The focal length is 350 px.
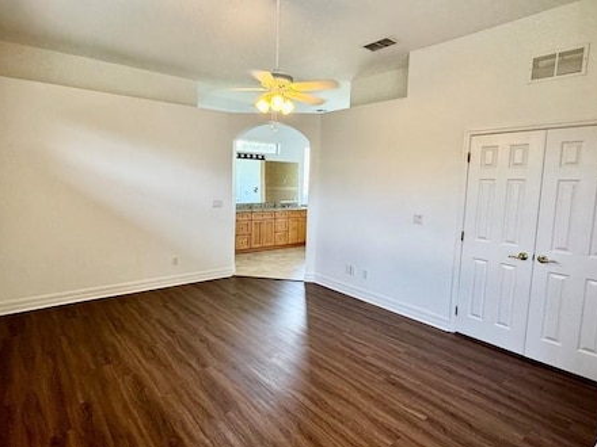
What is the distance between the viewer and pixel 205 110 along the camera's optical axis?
4973 mm

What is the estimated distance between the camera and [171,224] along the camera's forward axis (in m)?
4.88

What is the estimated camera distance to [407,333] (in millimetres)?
3726

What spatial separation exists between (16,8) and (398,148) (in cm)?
410

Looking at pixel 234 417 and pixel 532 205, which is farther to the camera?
pixel 532 205

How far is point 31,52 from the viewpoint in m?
3.93

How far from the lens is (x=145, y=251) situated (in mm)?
4697

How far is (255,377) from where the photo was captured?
109 inches

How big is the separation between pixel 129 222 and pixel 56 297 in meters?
1.21

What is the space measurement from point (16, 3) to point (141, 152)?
191cm

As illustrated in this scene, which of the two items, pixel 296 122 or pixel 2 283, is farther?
pixel 296 122

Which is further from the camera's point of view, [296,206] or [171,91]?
[296,206]

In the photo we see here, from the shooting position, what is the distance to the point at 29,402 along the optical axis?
7.44ft

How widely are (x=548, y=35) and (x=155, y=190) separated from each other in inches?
179

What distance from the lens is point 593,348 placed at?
9.70 feet

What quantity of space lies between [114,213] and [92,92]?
149 centimetres

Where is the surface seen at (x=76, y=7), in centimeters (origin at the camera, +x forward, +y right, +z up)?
(299, -201, 196)

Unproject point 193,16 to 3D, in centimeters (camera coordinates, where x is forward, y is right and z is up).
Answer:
(318, -100, 195)

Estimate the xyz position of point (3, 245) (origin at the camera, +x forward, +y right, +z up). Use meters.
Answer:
(3.65, -3.27, -0.24)

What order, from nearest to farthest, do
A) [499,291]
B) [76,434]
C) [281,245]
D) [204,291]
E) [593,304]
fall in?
[76,434] < [593,304] < [499,291] < [204,291] < [281,245]

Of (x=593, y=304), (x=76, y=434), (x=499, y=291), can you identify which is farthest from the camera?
(x=499, y=291)

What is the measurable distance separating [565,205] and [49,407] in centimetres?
419

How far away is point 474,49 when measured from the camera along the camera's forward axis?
11.4ft
